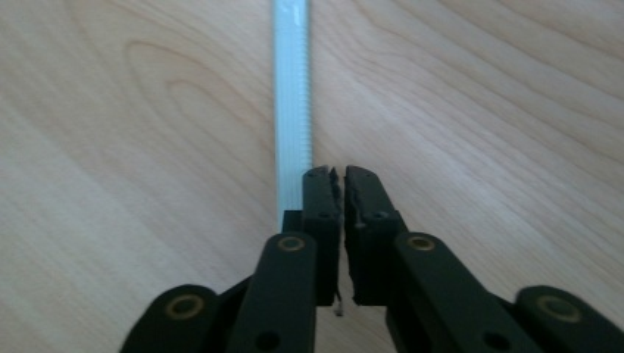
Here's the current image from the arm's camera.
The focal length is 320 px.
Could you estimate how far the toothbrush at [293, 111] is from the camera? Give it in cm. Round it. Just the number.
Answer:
10
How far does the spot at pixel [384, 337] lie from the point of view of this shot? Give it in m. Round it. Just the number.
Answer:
0.11
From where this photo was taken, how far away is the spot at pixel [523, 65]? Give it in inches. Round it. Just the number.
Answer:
4
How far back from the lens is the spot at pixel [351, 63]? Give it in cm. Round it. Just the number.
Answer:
11
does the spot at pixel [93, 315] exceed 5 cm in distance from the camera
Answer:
Yep
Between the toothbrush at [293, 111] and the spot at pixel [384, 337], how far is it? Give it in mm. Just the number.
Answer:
84
